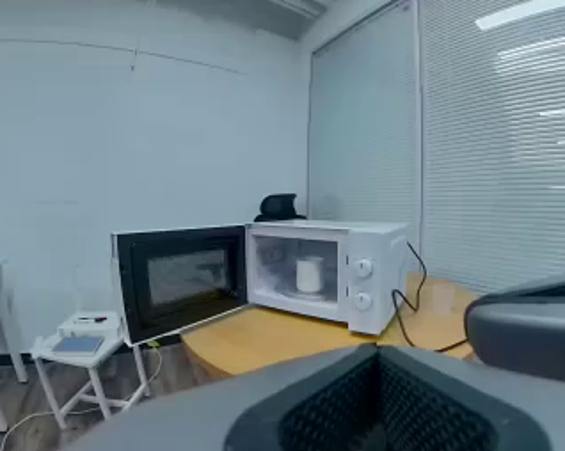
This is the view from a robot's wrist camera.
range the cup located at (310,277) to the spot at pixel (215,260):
269 mm
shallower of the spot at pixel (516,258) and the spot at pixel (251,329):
the spot at pixel (251,329)
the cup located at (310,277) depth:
791 mm
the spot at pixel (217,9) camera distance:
2093 mm
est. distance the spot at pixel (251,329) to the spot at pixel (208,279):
175 mm
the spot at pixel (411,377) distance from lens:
79 mm
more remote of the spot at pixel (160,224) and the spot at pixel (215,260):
the spot at pixel (160,224)
